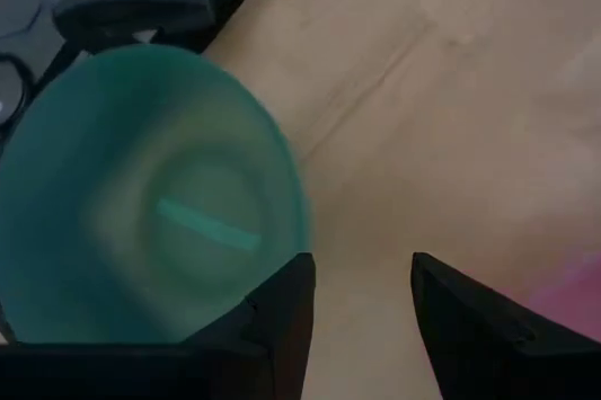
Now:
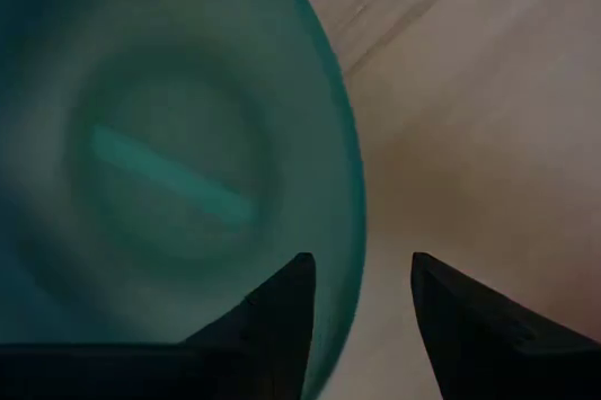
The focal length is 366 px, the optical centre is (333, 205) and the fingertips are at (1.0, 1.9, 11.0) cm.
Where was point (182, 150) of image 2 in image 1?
[214, 208]
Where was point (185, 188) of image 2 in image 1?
[215, 232]
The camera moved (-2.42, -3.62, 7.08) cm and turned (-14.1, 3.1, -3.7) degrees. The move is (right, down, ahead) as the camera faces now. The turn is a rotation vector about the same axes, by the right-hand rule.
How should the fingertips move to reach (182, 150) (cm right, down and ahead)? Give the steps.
Match in image 1: (214, 208)
Lens distortion: small
With the camera's turn undone = (214, 208) rotated by (14.1, -3.1, 3.7) degrees = (190, 107)
Parallax in y = 107 - 150 = -43 px
Pixels from centre = 107 - 205 = -98 px
Depth = (focal length * move down - pixels from centre * move ahead) / parallax = (366 * (-3.62) - (-98) * 7.08) / (-43) = (-1324.92 - (-693.84)) / (-43) = -631.08 / (-43) = 14.7 cm
Right of the camera = (x - centre x) * depth / focal length = (182 - 333) * 14.7 / 366 = -6.1 cm
Down from the camera = (y - centre y) * depth / focal length = (150 - 205) * 14.7 / 366 = -2.2 cm
Offset = (right, down, depth) - fingertips = (-6.1, -2.2, 14.7) - (1.0, 1.9, 11.0) = (-7.1, -4.1, 3.7) cm
Between the fingers? no
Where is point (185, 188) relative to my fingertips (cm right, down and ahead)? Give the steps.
Match in image 1: (215, 232)
Lens distortion: small
With the camera's turn undone = (215, 232) rotated by (14.1, -3.1, 3.7) degrees = (192, 132)
Parallax in y = 132 - 188 = -56 px
Pixels from centre = 132 - 205 = -73 px
Depth = (focal length * move down - pixels from centre * move ahead) / parallax = (366 * (-3.62) - (-73) * 7.08) / (-56) = (-1324.92 - (-516.84)) / (-56) = -808.08 / (-56) = 14.4 cm
Right of the camera = (x - centre x) * depth / focal length = (185 - 333) * 14.4 / 366 = -5.8 cm
Down from the camera = (y - centre y) * depth / focal length = (188 - 205) * 14.4 / 366 = -0.7 cm
Offset = (right, down, depth) - fingertips = (-5.8, -0.7, 14.4) - (1.0, 1.9, 11.0) = (-6.8, -2.6, 3.4) cm
Between the fingers? no
